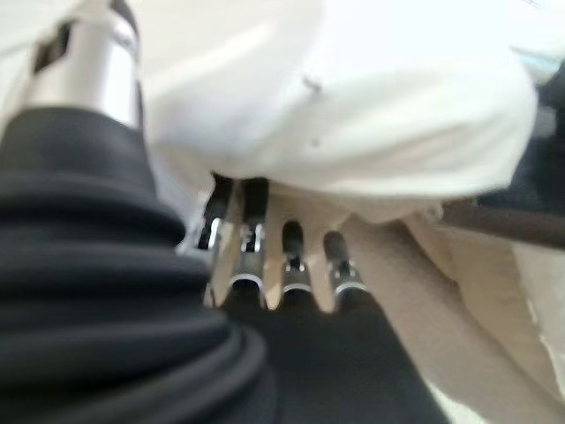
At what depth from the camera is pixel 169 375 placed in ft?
0.153

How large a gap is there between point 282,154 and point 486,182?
6.9 cm

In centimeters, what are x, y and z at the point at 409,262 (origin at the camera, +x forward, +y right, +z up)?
(24.2, 13.7, -4.4)

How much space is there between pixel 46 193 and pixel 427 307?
285mm

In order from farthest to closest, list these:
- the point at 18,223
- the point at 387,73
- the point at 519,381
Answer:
1. the point at 519,381
2. the point at 387,73
3. the point at 18,223

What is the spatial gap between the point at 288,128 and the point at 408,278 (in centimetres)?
22.0

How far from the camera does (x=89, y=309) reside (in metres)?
0.045

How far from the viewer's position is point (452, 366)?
264 mm

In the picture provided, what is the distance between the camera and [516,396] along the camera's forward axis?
25.2cm

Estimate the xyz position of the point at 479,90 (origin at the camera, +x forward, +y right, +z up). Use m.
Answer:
(0.076, 0.064, 0.036)

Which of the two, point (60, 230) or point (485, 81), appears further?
point (485, 81)

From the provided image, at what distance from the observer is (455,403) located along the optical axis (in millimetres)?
260

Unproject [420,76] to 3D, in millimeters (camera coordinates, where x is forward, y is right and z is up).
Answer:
(75, 46, 39)

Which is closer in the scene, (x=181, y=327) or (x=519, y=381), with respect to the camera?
(x=181, y=327)

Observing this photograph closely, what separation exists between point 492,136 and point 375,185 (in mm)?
37

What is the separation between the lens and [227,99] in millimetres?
75

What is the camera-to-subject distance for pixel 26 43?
0.317 metres

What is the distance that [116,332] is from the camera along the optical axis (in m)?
0.044

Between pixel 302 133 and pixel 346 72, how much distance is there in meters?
0.020

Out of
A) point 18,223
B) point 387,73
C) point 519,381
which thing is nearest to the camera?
point 18,223

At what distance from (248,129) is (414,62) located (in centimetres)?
5.1

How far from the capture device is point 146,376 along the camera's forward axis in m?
0.046
